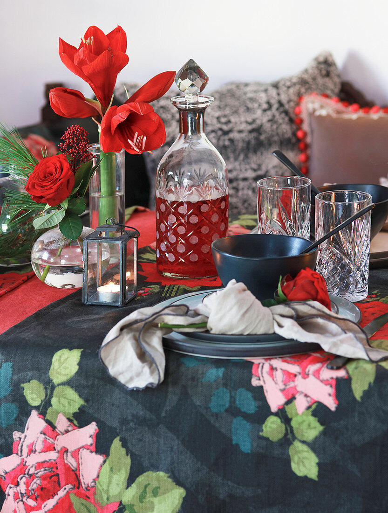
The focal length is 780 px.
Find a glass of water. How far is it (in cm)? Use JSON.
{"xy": [343, 244], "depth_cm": 107.2}
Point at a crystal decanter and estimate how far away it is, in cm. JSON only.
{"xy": [191, 188], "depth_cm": 116.1}
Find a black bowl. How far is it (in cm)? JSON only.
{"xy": [261, 260], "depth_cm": 95.3}
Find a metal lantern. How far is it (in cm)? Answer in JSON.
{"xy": [111, 265], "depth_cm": 107.0}
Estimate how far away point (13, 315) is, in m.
1.049
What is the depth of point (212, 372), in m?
0.895
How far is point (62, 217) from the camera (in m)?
1.092
